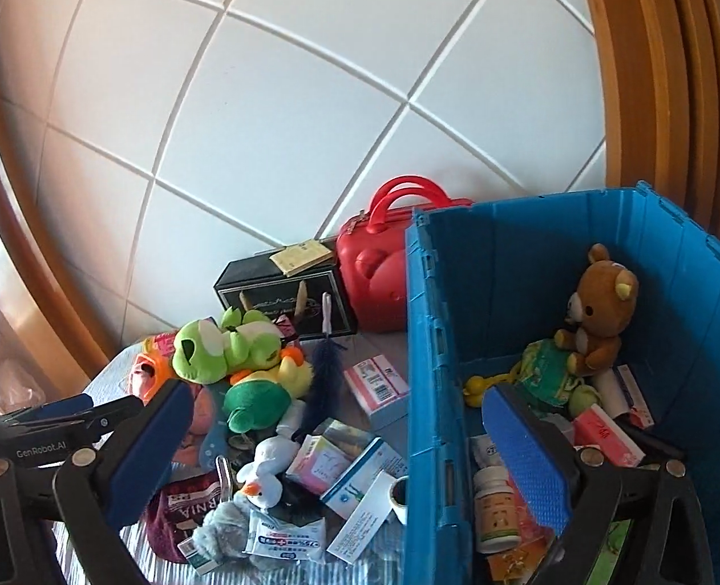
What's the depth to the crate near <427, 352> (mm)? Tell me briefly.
I'd estimate 278 millimetres.
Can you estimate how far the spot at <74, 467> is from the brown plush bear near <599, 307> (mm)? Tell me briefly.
Roughly 554 millimetres.
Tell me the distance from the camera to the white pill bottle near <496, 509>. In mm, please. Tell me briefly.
Roughly 313 millimetres from the viewpoint.
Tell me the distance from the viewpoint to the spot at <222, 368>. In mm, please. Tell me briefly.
It's about 561 millimetres away.
